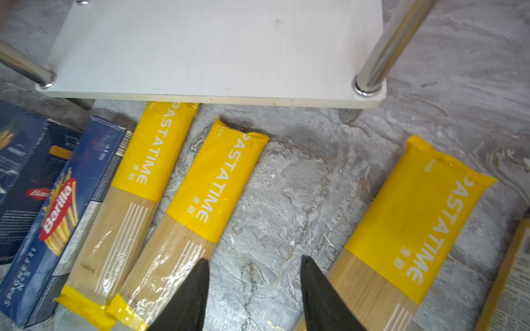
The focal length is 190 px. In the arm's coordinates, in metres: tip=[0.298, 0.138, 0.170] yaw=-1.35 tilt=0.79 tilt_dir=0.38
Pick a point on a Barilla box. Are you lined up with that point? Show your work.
Barilla box: at (34, 282)
Spot straight below the gripper: (274, 243)
Offset right in the picture ≈ -0.312 m
Offset up in the picture ≈ -0.049 m
Picture right, in the arm's axes = (cos(yaw), sin(yaw)) = (cos(-1.35), sin(-1.35)) = (0.219, -0.976)
Picture up, in the arm's axes = (-sin(yaw), cos(yaw)) = (0.976, 0.219)
Move = offset right × picture right + offset up × picture up = -0.312 × (0.219, -0.976) + (-0.049) × (0.976, 0.219) = (-0.116, 0.294) m
Goal = tip + move = (0.298, 0.138) + (-0.116, 0.294) = (0.182, 0.432) m
Distance to move = √((-0.116)² + 0.294²) = 0.316 m
Lined up (within 0.02 m)? 0.316 ≥ 0.02, so no
